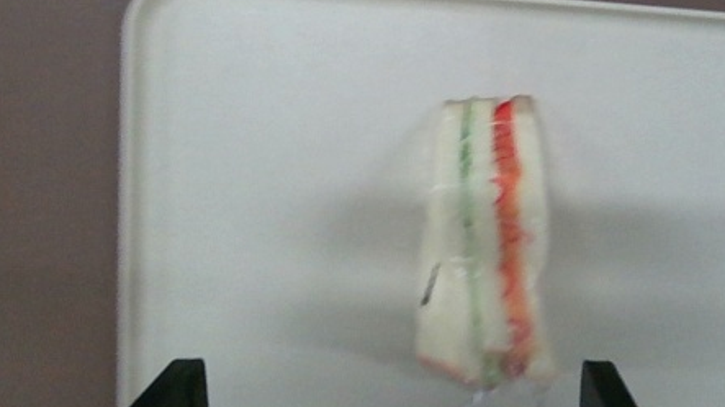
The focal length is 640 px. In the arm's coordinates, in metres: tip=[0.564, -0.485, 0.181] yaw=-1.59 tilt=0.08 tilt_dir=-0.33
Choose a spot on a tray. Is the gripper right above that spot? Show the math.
Tray: pixel (283, 98)
Where the gripper would land: (414, 233)
Gap right in the image ≈ -0.066 m
Gap up in the image ≈ 0.072 m
Image right, in the arm's axes = (cos(yaw), sin(yaw)) = (cos(-1.59), sin(-1.59)) = (-0.019, -1.000)
Image up, in the arm's axes = (-sin(yaw), cos(yaw)) = (1.000, -0.019)
Move = gap right * image right + gap up * image up = -0.066 * (-0.019, -1.000) + 0.072 * (1.000, -0.019) = (0.073, 0.065) m
New position = tip + move = (0.564, -0.485) + (0.073, 0.065) = (0.637, -0.420) m
Length of the move = sqrt(0.073^2 + 0.065^2) = 0.098 m
Lined up (within 0.02 m)? 0.098 >= 0.02, so no
